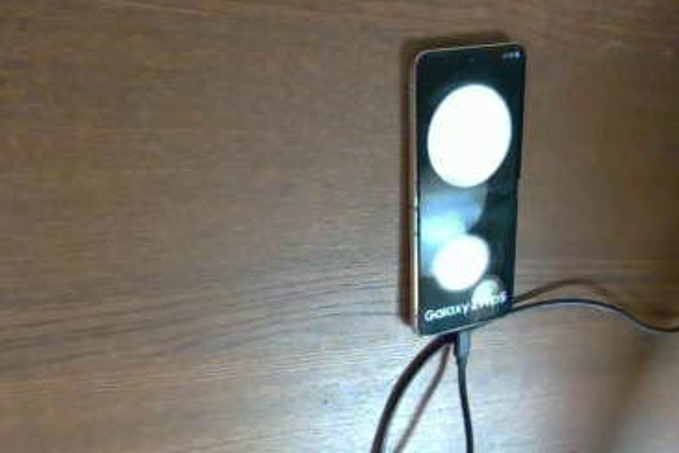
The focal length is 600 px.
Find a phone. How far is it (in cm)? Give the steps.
Pixel: (468, 78)
Edge pixels: (461, 328), (469, 46)
Span in pixels = sqrt((469 - 461)**2 + (328 - 46)**2) = 282 px
Real span ~ 16.4 cm
Distance from the camera = focal length * real span / span in pixels = 600 * 16.4 / 282 = 34.9 cm
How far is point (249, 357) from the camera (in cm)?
33.7
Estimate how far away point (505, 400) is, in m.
0.422
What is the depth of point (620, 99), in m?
0.373
